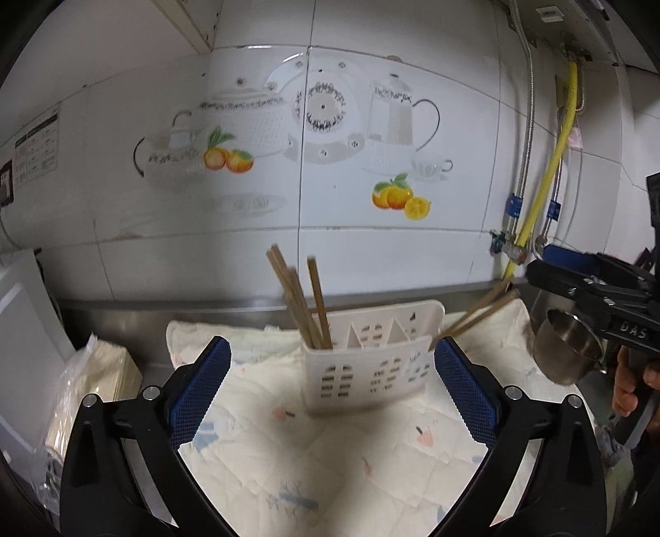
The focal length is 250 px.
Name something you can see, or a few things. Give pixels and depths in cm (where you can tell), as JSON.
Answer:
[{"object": "white slotted utensil caddy", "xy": [364, 363], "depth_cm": 27.0}, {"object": "steel cup", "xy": [564, 351]}, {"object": "pale quilted cloth", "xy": [330, 462], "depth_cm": 25.0}]

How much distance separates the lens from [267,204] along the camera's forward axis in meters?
0.32

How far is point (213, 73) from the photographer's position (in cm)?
22.0

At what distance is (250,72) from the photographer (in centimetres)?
23.2

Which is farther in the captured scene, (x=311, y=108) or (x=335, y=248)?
(x=335, y=248)

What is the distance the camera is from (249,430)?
0.28 meters

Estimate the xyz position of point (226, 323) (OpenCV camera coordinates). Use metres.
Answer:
(-0.155, 0.082, 0.344)

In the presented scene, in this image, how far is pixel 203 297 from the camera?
1.157 feet

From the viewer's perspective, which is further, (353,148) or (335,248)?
(335,248)

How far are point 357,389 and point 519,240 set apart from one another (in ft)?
1.49

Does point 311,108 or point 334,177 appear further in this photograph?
point 334,177

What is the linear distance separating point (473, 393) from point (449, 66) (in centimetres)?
42.2

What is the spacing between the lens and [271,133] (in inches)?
10.88

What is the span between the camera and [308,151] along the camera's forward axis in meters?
0.30

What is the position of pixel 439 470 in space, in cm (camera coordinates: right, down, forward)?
(14.0, 26.5, 22.9)

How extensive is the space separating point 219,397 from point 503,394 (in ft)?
1.19

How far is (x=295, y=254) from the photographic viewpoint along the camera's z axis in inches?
14.09

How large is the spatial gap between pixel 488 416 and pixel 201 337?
359 millimetres
